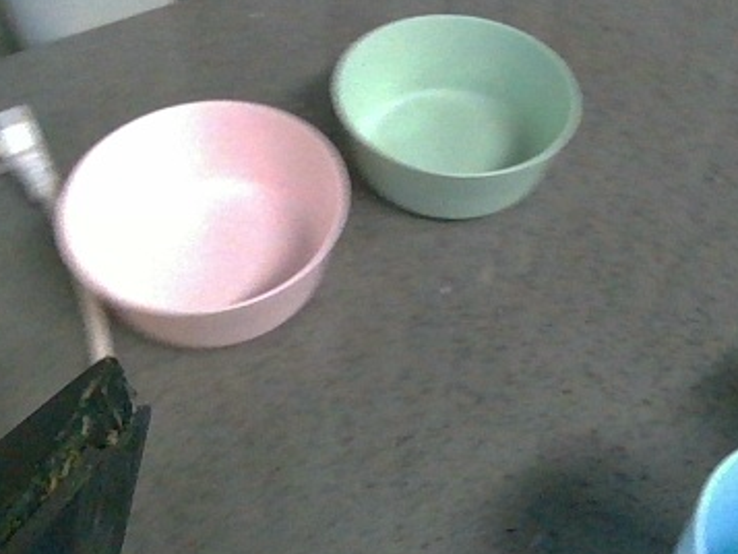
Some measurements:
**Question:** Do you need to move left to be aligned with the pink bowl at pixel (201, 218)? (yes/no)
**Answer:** Yes.

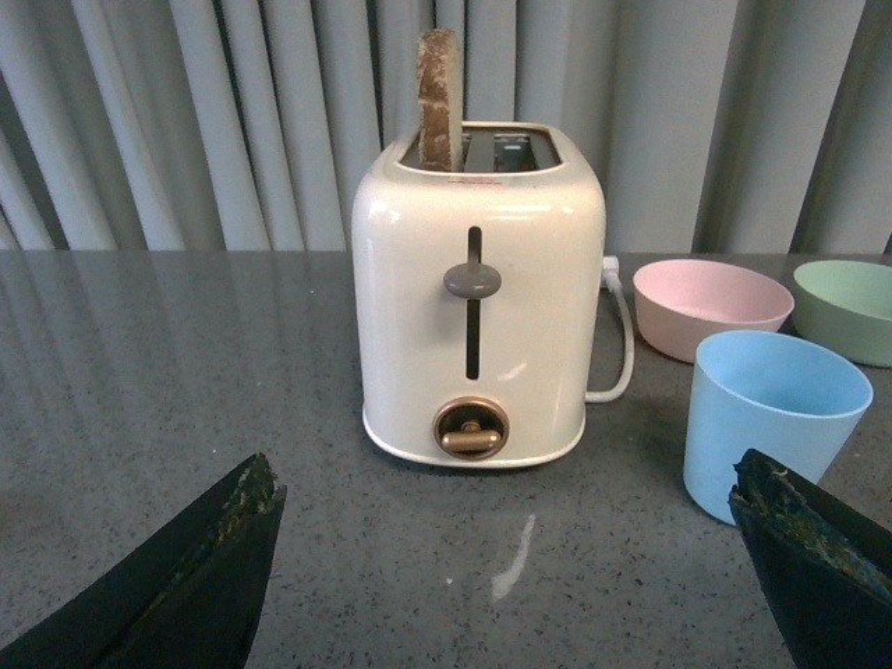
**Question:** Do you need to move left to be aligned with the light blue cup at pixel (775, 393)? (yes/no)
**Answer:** No.

